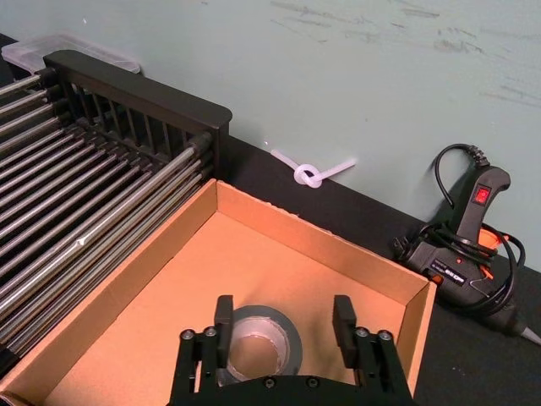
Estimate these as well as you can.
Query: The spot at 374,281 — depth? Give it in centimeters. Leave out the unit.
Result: 28
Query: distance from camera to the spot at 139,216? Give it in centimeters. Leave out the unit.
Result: 24
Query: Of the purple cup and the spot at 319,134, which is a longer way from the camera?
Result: not found
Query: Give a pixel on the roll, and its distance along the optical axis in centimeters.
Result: 258,341, 25 cm
